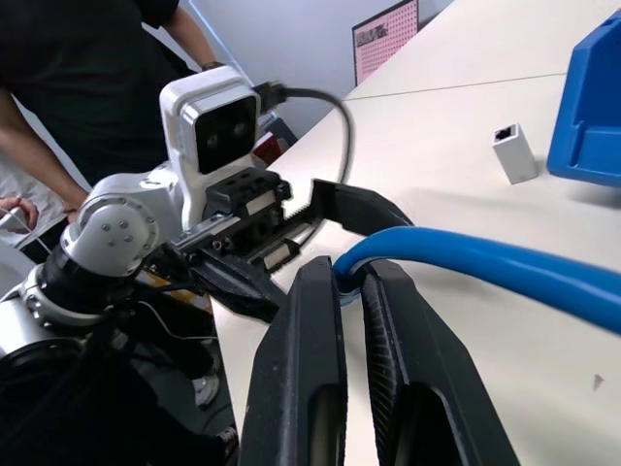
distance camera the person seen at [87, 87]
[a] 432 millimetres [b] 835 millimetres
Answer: b
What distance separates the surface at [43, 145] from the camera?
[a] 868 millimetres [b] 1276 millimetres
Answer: a
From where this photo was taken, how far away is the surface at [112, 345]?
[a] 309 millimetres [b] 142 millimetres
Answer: a
